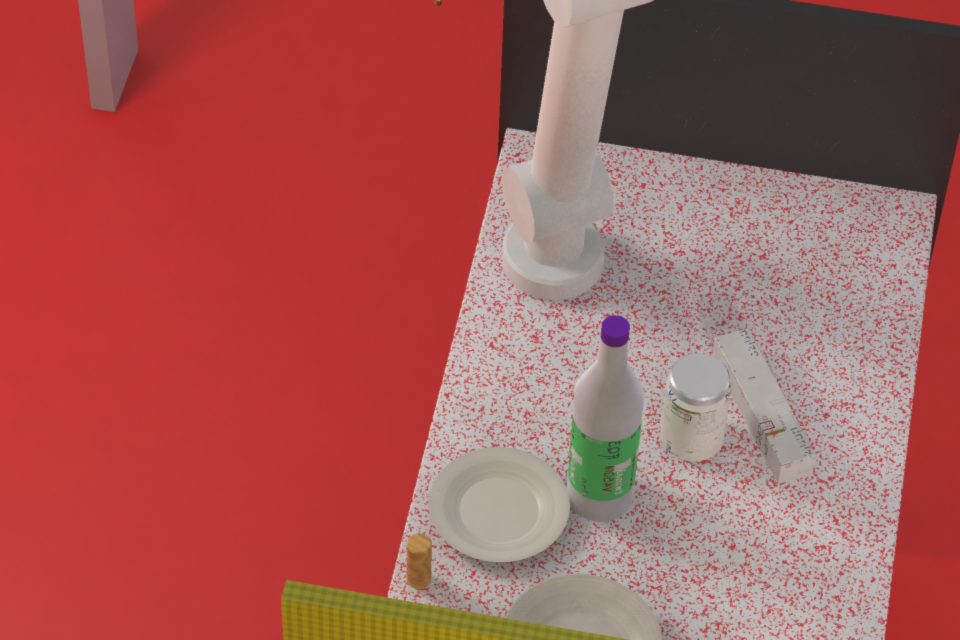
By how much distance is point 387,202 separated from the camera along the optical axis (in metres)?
4.48

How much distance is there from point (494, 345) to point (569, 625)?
401 millimetres

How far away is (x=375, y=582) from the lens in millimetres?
4019

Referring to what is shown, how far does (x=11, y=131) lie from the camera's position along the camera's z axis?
4558 mm

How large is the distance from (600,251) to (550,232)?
0.364ft

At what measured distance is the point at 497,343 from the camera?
3.31m

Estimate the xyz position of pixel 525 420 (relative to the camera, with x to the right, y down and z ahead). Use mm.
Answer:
(52, 116, 3243)

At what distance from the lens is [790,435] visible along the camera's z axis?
3.19 meters

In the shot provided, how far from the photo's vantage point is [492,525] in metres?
3.14

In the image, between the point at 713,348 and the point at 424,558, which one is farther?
the point at 713,348

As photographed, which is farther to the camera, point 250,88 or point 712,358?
point 250,88

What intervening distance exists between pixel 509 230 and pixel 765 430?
0.41m

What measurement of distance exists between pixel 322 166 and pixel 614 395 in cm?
161.2

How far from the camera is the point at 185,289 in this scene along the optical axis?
4.36 meters

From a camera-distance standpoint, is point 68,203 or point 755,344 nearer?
point 755,344

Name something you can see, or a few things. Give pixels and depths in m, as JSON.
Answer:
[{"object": "plate", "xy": [499, 504], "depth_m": 3.162}, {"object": "bottle", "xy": [606, 429], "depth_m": 3.023}]

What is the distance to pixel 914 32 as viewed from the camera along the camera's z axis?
3279mm

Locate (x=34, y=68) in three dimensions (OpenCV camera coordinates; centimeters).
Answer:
(-73.6, -41.6, 464.8)
